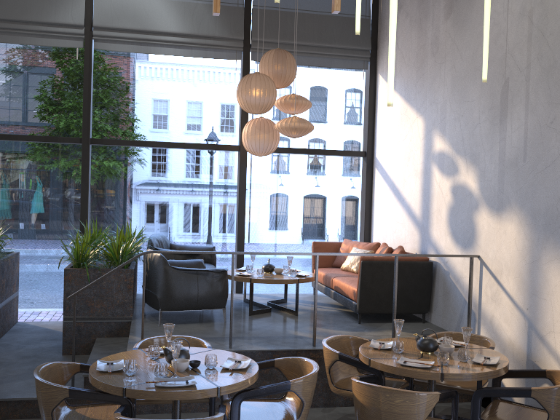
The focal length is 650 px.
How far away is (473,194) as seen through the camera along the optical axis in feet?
20.6

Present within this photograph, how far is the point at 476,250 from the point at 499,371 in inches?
76.4

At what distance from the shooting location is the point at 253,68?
1039 inches

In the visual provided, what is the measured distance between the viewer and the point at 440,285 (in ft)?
22.8

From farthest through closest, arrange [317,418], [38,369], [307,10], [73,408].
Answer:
[307,10] > [317,418] > [73,408] > [38,369]

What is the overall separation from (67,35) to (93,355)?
440 centimetres

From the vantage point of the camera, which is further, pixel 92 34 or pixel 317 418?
pixel 92 34

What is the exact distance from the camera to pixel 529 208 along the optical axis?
5349 mm

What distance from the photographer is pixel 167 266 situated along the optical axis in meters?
6.59

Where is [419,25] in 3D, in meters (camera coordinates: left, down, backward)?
(-1.67, -2.21, -7.70)

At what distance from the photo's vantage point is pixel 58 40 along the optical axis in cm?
837

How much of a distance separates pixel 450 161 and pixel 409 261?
1158 millimetres

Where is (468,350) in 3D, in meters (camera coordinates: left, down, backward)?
(-1.35, 1.01, -4.60)

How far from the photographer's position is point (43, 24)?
327 inches

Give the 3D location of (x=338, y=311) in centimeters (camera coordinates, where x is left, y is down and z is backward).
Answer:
(-70, 122, -769)

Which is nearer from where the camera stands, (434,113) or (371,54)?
(434,113)

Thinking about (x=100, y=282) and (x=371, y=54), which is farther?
(x=371, y=54)

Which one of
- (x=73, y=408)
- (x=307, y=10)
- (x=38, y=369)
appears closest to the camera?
(x=38, y=369)

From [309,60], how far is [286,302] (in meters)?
3.37

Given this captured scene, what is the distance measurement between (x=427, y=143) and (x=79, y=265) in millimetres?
4056

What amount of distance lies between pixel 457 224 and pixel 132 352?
11.8ft

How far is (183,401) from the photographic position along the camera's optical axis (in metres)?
4.61

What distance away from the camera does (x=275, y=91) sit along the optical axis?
24.4ft
